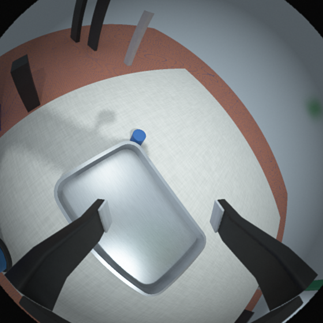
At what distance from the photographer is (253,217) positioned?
1.357 feet

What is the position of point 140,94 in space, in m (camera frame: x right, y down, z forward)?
(-0.065, -0.212, 0.357)

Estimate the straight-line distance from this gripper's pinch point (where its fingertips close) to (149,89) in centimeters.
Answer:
40.7

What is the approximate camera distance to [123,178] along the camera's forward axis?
25.2 centimetres

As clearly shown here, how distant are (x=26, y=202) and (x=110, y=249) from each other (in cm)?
20.3

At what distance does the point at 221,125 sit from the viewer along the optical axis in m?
0.500

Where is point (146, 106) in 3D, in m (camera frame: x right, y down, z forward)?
(-0.044, -0.163, 0.349)

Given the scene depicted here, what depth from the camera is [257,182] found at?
0.509 m

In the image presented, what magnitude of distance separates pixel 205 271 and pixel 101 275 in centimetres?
27.6

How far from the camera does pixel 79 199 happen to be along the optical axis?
0.651ft

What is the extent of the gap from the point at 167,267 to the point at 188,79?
742mm

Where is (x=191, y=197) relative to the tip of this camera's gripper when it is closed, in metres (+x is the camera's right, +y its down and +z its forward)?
(0.079, 0.053, 0.217)

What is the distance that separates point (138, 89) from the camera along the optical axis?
1.182ft

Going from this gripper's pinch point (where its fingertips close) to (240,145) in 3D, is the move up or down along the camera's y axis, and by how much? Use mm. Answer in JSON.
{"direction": "up", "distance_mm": 118}

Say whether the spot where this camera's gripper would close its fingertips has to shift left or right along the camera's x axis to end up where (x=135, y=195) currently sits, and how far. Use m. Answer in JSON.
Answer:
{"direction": "left", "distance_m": 0.054}

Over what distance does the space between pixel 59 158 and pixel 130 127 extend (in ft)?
0.605

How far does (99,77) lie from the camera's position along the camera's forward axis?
1.196 meters

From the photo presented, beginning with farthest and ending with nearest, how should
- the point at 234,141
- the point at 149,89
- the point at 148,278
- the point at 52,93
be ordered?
the point at 52,93 → the point at 234,141 → the point at 149,89 → the point at 148,278

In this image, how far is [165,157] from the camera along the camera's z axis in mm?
317

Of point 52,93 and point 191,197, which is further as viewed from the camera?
point 52,93

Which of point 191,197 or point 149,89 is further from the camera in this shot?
point 149,89

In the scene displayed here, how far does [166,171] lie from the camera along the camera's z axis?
0.306m

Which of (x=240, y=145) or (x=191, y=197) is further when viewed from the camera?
(x=240, y=145)

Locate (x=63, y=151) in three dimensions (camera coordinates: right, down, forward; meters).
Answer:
(-0.209, -0.020, 0.212)

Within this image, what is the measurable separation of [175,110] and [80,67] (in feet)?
5.782

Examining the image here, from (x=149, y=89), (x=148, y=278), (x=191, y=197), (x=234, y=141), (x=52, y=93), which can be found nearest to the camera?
(x=148, y=278)

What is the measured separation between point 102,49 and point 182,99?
7.414 ft
